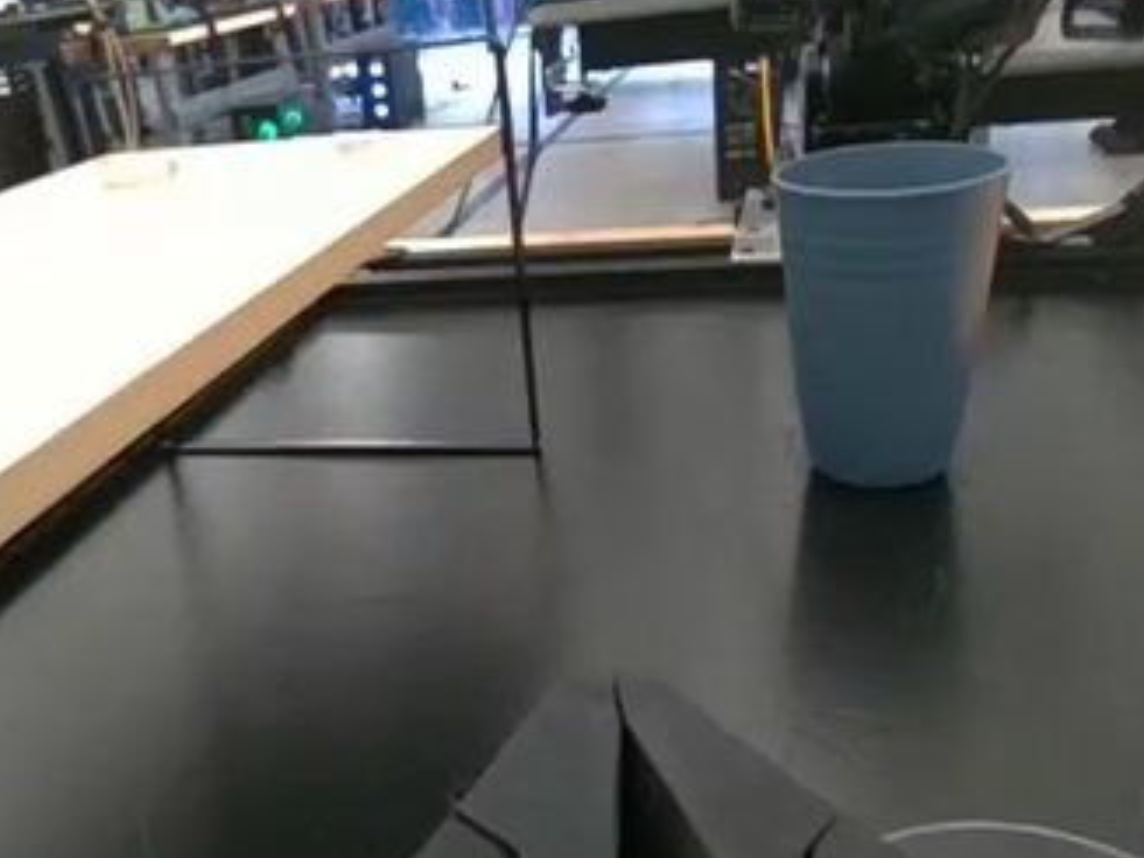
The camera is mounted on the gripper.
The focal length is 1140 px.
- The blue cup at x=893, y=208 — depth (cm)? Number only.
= 39.3
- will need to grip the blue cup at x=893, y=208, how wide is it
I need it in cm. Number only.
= 7.1
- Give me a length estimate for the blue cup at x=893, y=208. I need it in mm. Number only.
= 139
